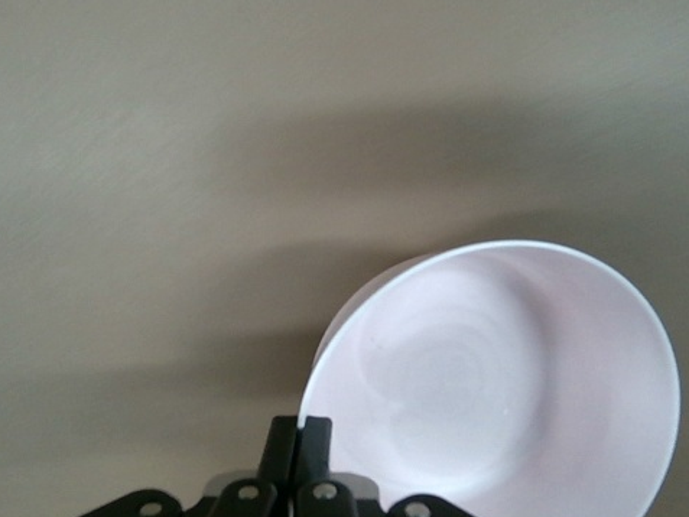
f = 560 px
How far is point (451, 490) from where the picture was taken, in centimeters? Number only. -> 20.2
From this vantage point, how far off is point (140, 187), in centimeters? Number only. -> 20.1
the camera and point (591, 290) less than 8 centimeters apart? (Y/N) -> N.
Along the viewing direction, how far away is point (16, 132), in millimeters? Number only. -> 195
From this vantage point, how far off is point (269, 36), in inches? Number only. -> 7.7
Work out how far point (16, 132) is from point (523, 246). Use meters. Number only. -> 0.176
